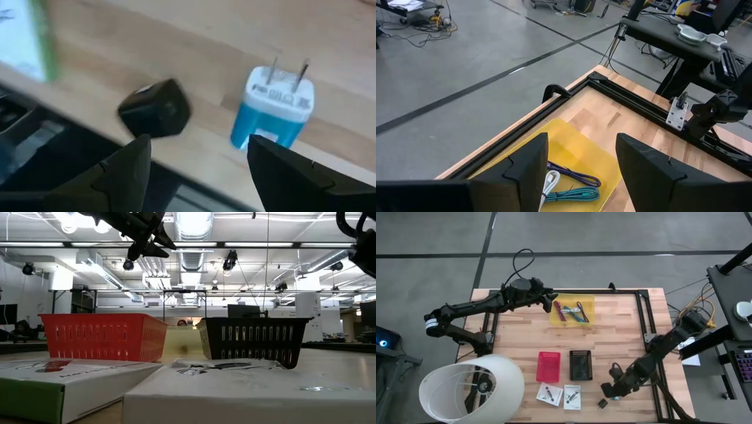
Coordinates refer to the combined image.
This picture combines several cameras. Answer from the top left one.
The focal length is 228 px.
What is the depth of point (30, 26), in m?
0.17
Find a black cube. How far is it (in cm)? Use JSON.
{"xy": [156, 108], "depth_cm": 14.4}
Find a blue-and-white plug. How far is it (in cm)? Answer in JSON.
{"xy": [274, 108], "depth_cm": 11.2}
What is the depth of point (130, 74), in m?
0.18
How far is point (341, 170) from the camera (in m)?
0.15
